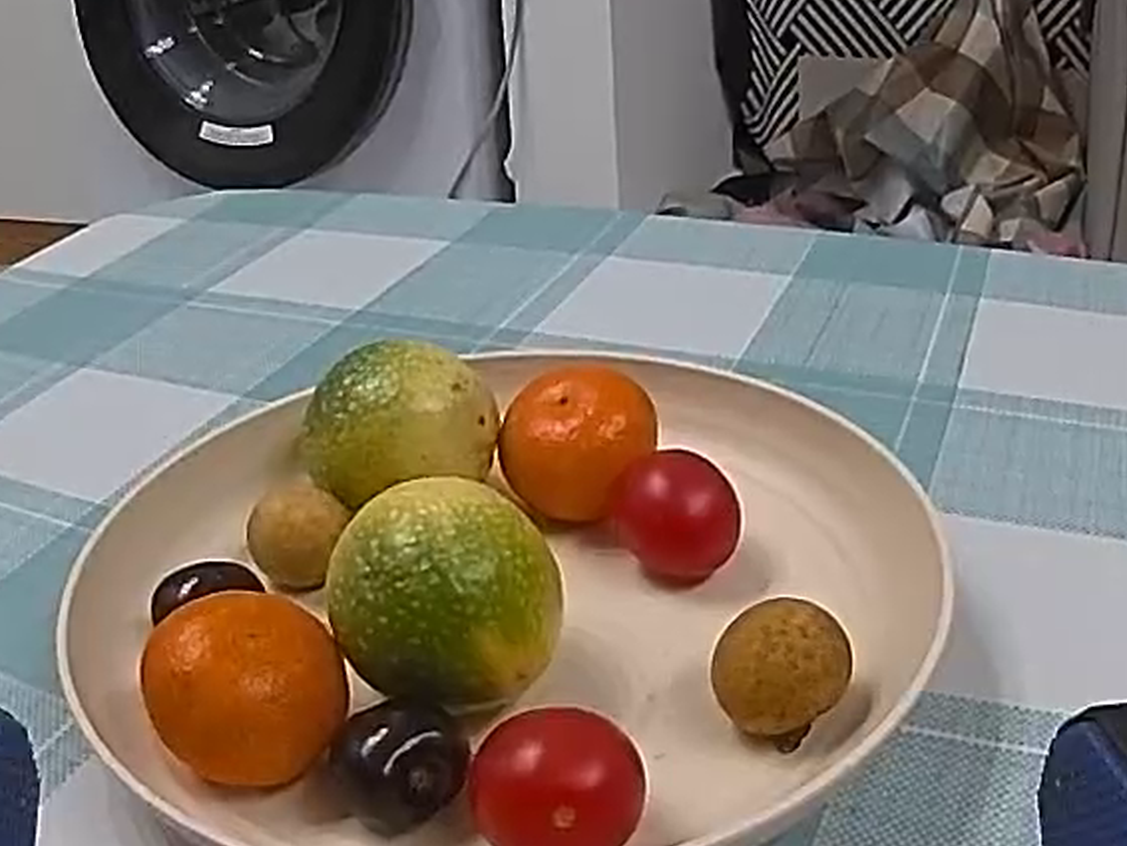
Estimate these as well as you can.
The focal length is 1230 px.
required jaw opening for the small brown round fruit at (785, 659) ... 28 millimetres
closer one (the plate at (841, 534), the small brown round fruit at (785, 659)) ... the small brown round fruit
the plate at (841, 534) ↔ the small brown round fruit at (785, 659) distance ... 72 millimetres
